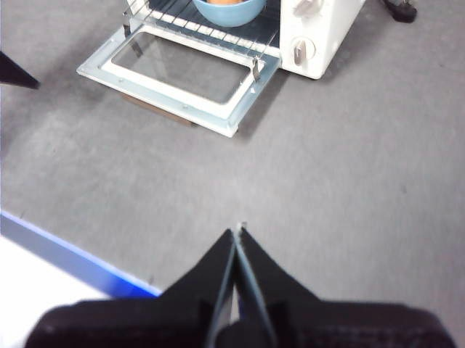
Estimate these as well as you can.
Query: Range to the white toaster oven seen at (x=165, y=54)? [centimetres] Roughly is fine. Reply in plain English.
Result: The depth is 59cm.
